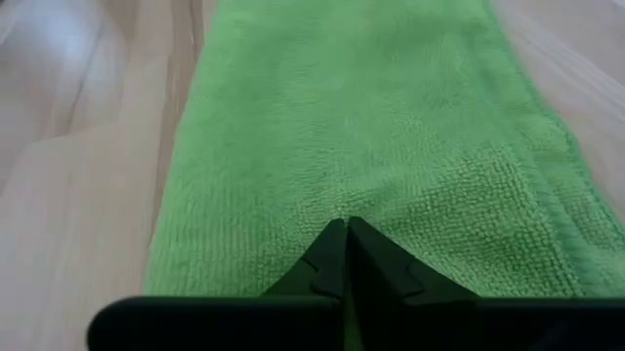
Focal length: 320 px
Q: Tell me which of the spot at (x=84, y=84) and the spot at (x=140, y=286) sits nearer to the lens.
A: the spot at (x=140, y=286)
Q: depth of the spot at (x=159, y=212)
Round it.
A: about 4 inches
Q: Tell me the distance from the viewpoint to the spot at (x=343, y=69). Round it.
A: about 5 inches
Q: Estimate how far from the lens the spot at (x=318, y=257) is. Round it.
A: about 3 inches
